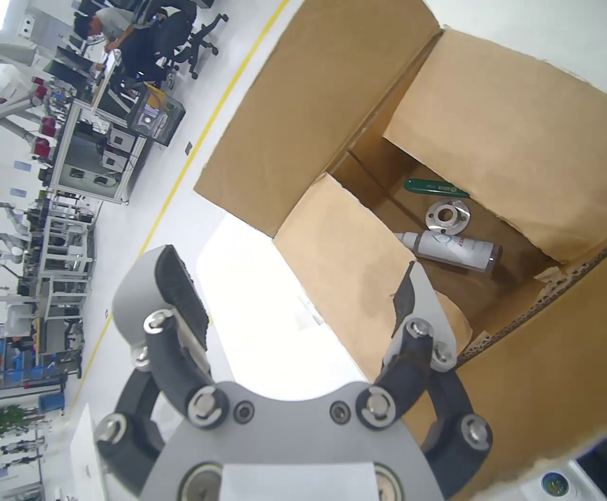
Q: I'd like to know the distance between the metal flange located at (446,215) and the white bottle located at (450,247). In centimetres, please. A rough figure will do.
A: Somewhere around 6 centimetres.
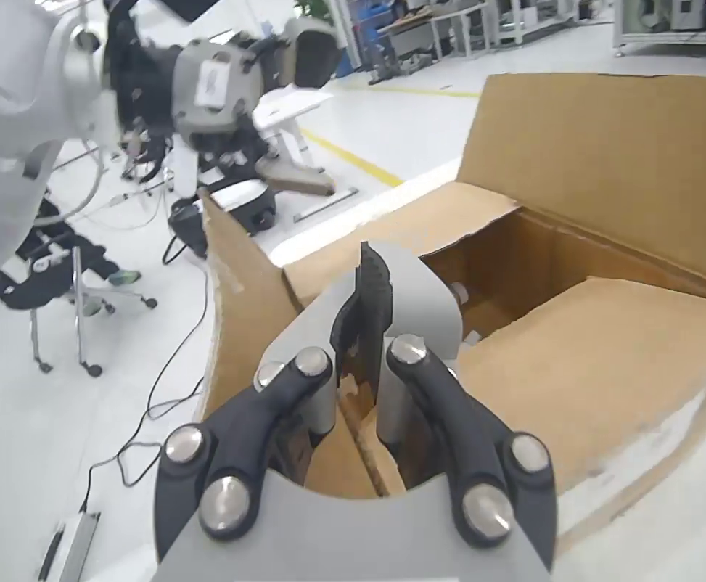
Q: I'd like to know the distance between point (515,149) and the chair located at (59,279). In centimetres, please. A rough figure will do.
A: Somewhere around 202 centimetres.
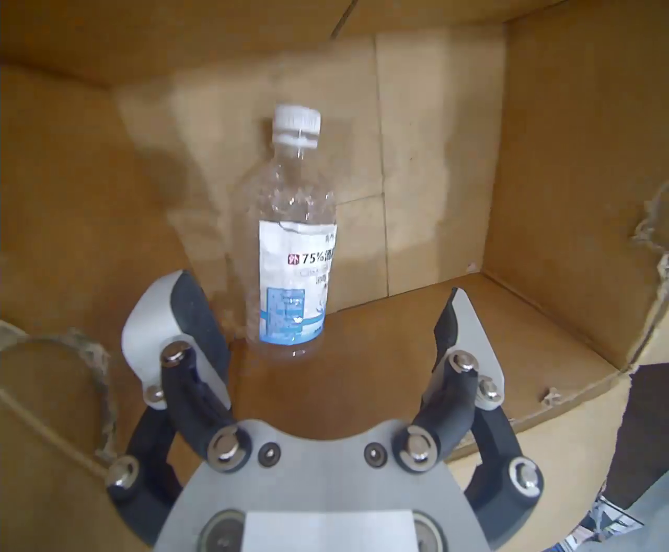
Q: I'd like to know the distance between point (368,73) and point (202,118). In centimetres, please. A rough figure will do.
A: Somewhere around 12 centimetres.
